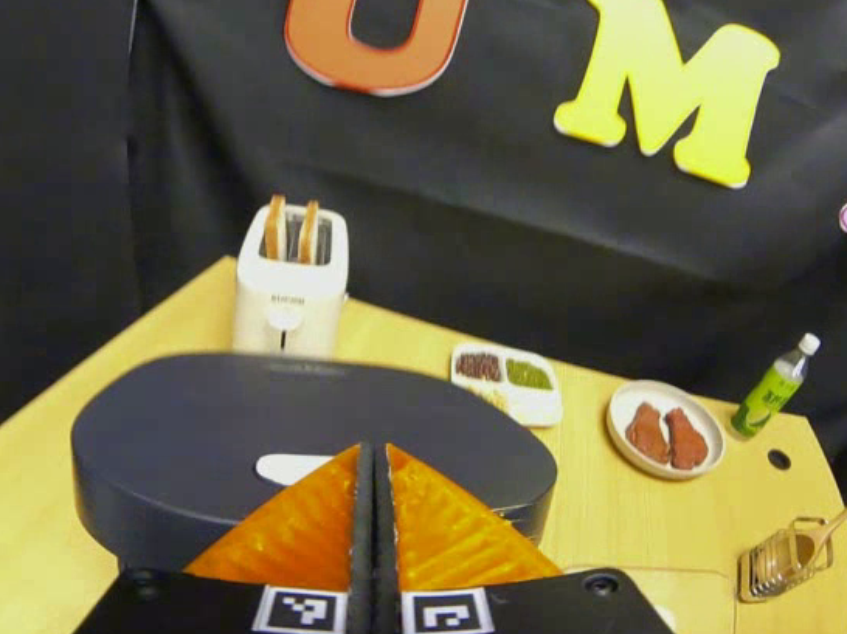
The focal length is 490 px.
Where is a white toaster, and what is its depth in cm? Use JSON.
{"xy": [290, 284], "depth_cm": 46.8}
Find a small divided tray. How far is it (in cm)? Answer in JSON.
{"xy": [506, 380], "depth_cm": 61.6}
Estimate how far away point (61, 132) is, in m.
0.614
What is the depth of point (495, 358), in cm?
66.0
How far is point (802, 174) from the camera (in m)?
0.618
